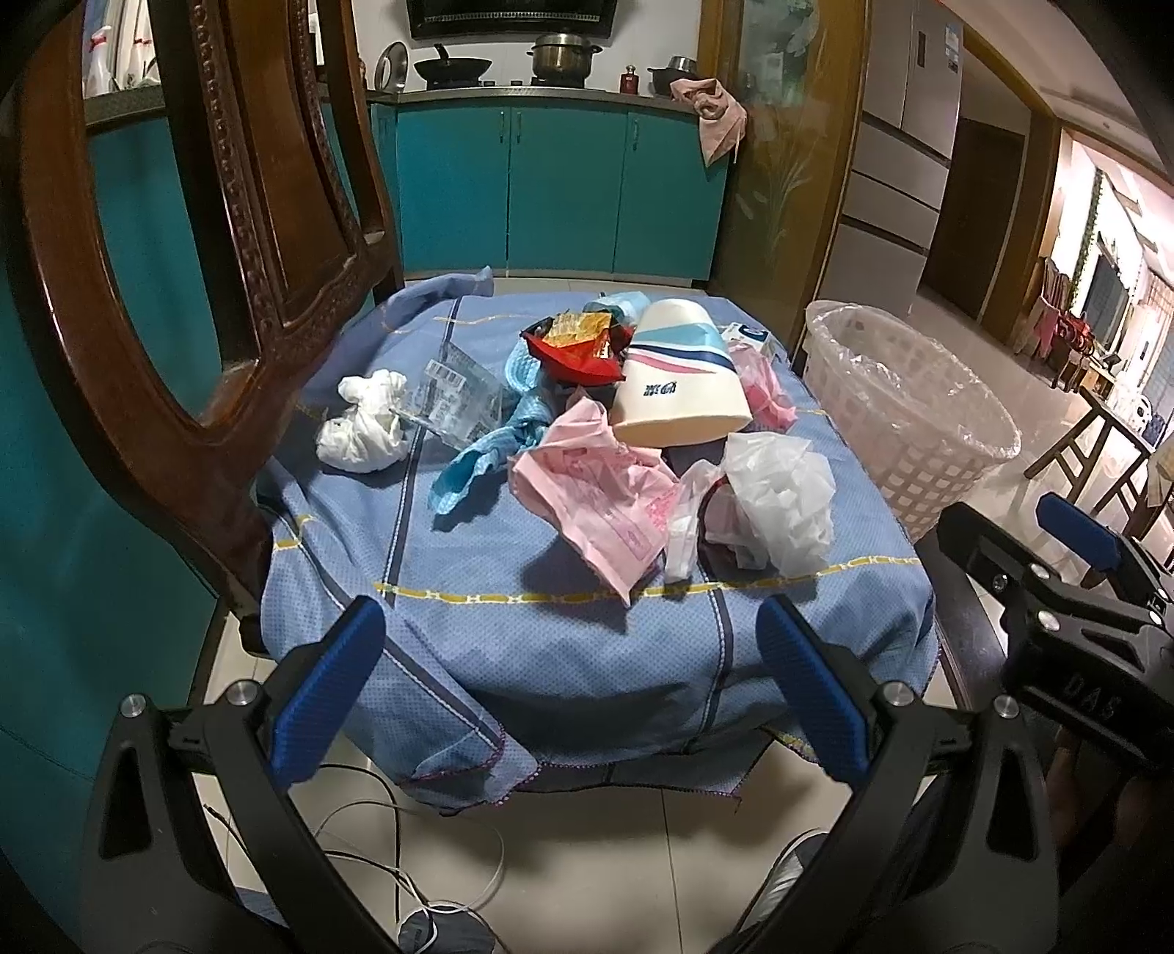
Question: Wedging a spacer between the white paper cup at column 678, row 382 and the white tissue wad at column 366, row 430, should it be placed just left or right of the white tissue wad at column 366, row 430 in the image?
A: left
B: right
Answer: B

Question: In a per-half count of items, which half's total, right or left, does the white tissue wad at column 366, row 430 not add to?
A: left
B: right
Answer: B

